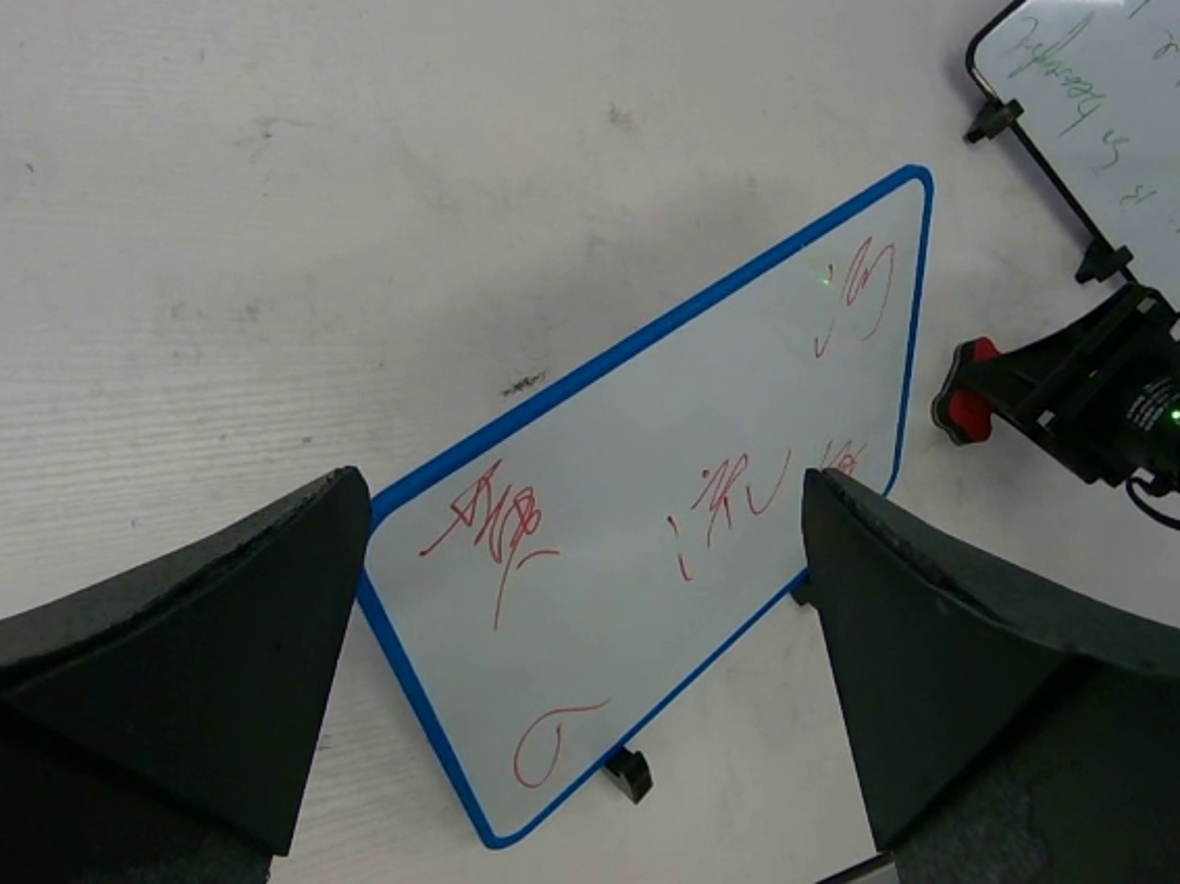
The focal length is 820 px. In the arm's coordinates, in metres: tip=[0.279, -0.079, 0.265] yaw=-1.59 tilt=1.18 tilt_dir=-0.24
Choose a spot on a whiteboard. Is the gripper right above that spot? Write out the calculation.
Whiteboard: at (569, 562)
Spot straight below the gripper: (435, 525)
Gap right in the image ≈ 0.058 m
Gap up in the image ≈ -0.009 m
Image right, in the arm's axes = (cos(yaw), sin(yaw)) = (cos(-1.59), sin(-1.59)) = (-0.019, -1.000)
Image up, in the arm's axes = (-sin(yaw), cos(yaw)) = (1.000, -0.019)
Move = gap right · image right + gap up · image up = 0.058 · (-0.019, -1.000) + (-0.009) · (1.000, -0.019) = (-0.010, -0.058) m
New position = tip + move = (0.279, -0.079) + (-0.010, -0.058) = (0.269, -0.137) m
Distance to move = √((-0.010)² + (-0.058)²) = 0.059 m
Lined up (within 0.02 m)? 0.059 ≥ 0.02, so no
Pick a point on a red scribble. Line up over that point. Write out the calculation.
Red scribble: at (556, 712)
Spot straight below the gripper: (435, 525)
Gap right in the image ≈ 0.075 m
Gap up in the image ≈ -0.068 m
Image right, in the arm's axes = (cos(yaw), sin(yaw)) = (cos(-1.59), sin(-1.59)) = (-0.019, -1.000)
Image up, in the arm's axes = (-sin(yaw), cos(yaw)) = (1.000, -0.019)
Move = gap right · image right + gap up · image up = 0.075 · (-0.019, -1.000) + (-0.068) · (1.000, -0.019) = (-0.069, -0.074) m
New position = tip + move = (0.279, -0.079) + (-0.069, -0.074) = (0.210, -0.153) m
Distance to move = √((-0.069)² + (-0.074)²) = 0.101 m
Lined up before moving (within 0.02 m)? 0.101 ≥ 0.02, so no
